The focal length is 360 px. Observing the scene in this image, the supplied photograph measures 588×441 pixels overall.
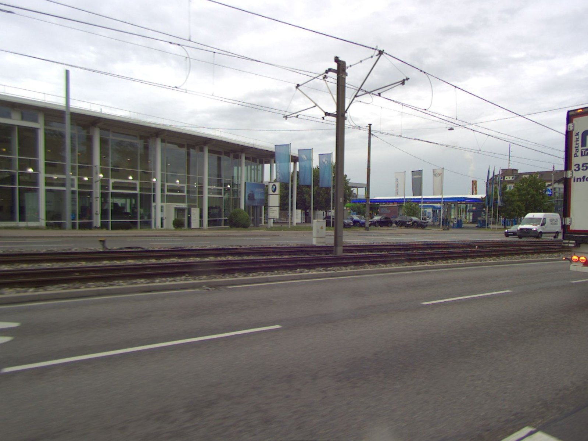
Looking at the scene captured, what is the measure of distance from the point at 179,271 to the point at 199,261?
185 cm

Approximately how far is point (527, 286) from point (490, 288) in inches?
37.5

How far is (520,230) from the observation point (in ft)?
117

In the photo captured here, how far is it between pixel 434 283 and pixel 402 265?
2582 mm

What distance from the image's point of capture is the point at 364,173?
1580 inches

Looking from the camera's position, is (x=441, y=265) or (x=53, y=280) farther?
(x=441, y=265)

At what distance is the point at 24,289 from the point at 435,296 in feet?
25.7

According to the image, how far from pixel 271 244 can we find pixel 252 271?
6190 millimetres

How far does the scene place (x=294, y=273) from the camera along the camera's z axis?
9334 millimetres

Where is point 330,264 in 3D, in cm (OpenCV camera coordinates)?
(116, 133, 1137)

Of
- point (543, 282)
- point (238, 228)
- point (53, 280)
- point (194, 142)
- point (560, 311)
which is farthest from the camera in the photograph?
point (194, 142)

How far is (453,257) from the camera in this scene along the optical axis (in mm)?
14779

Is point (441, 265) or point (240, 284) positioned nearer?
point (240, 284)

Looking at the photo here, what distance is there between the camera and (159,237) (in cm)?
2166

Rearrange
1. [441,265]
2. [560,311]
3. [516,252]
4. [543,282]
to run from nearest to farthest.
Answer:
1. [560,311]
2. [543,282]
3. [441,265]
4. [516,252]

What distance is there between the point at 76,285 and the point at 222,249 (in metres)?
7.80

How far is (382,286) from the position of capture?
832 centimetres

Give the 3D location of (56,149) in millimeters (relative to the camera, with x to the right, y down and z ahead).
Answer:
(-48636, -13915, 76341)

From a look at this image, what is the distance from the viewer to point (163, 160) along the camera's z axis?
35832 mm

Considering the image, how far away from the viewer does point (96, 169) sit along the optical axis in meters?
26.0

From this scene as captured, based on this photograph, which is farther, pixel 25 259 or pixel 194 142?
pixel 194 142

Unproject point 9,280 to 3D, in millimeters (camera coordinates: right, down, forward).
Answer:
(-5549, 1135, 7287)

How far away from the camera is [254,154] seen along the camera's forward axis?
4715 centimetres
